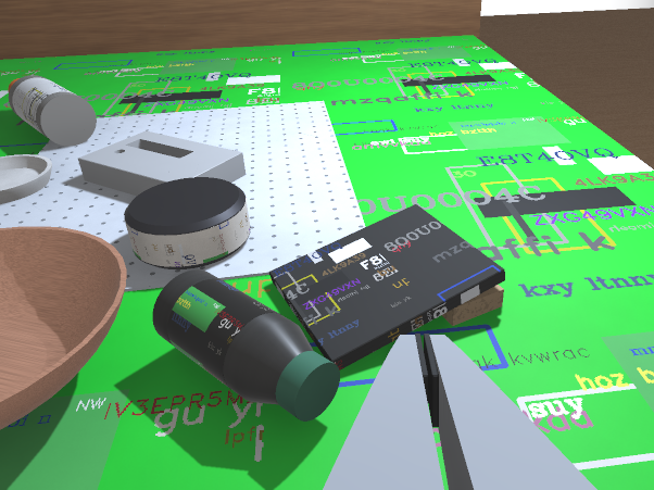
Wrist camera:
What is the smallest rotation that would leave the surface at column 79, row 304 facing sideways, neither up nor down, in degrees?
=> 50°
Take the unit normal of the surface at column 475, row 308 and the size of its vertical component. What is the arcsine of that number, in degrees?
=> 0°
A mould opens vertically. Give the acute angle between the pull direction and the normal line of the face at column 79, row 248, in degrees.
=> 64°
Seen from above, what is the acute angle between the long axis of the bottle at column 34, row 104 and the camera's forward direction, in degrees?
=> 37°
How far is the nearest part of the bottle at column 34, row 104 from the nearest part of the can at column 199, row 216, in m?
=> 0.23 meters
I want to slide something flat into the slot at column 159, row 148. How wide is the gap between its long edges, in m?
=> 0.02 meters
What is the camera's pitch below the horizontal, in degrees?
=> 31°
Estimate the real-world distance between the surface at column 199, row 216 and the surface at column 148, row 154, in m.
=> 0.17 meters
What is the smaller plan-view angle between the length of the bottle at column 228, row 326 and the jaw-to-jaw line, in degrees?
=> 40°
